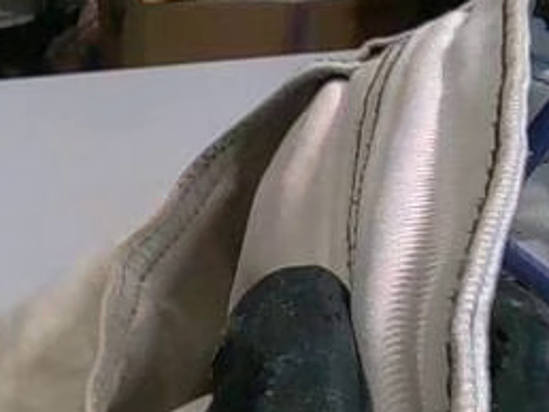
The z-distance from the camera to pixel 305,113 is 14 cm.
Looking through the camera, pixel 369,66 is about 14 cm away.
In camera coordinates, pixel 313,236 has a depth of 11 cm.
Relative to the camera, pixel 403,192 sits at a depth of 10 cm.
The actual distance between pixel 369,66 and pixel 403,192 is close to 5 cm.
The vector from pixel 386,323 to pixel 460,96 has a length of 4 cm.
The estimated depth of pixel 386,323 from the camera is 8 cm.
By my estimate, pixel 477,151 is 10 cm from the camera.
